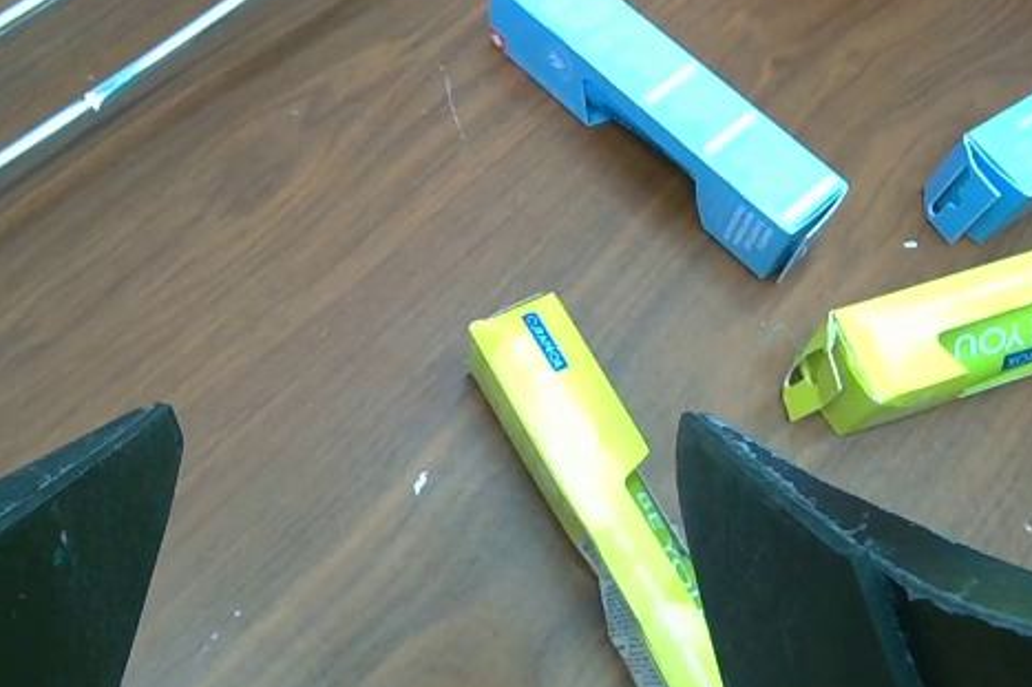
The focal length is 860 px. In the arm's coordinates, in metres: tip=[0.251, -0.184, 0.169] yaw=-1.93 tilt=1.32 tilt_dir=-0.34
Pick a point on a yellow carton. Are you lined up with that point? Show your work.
Yellow carton: pixel (602, 526)
Where the gripper would land, going straight down: (459, 577)
Gap right in the picture ≈ 0.043 m
Gap up in the picture ≈ 0.007 m
Picture right, in the arm's axes = (cos(yaw), sin(yaw)) = (cos(-1.93), sin(-1.93)) = (-0.352, -0.936)
Picture up, in the arm's axes = (-sin(yaw), cos(yaw)) = (0.936, -0.352)
Move = gap right · picture right + gap up · picture up = 0.043 · (-0.352, -0.936) + 0.007 · (0.936, -0.352) = (-0.009, -0.043) m
New position = tip + move = (0.251, -0.184) + (-0.009, -0.043) = (0.242, -0.227) m
Length of the move = √((-0.009)² + (-0.043)²) = 0.044 m
Lined up (within 0.02 m)? 0.044 ≥ 0.02, so no
